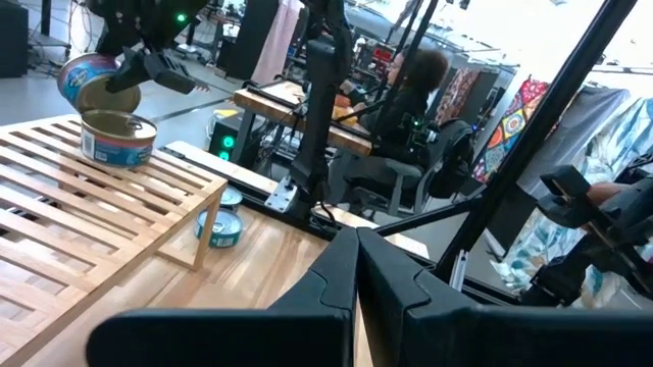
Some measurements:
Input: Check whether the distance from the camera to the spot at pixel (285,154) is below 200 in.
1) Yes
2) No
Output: 1
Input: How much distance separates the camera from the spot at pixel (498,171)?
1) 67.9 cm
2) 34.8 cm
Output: 1
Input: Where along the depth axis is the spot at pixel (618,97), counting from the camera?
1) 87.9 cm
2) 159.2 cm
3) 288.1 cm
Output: 3
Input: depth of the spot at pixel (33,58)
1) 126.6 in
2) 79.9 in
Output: 1
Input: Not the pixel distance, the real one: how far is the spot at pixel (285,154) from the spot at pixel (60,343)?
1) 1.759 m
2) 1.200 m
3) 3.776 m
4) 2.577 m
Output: 4
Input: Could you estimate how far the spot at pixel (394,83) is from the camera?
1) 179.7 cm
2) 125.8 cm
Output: 1
